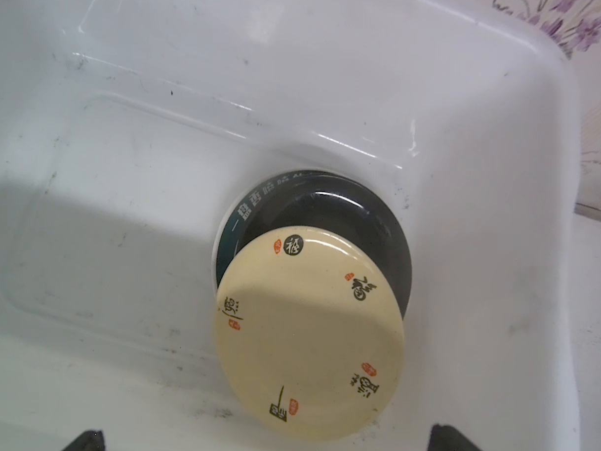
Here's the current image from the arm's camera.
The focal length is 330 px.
Best lateral move for the gripper to line up with the cream plate at (309, 340): right.
If the plastic bin at (161, 42) were picked up and set down at the cream plate at (309, 340), it would have traveled across the image to the right.
best vertical move in the frame to get closer to the plastic bin at (161, 42): up
Toward the plastic bin at (161, 42), the cream plate at (309, 340) must move in the image in this vertical direction: up.
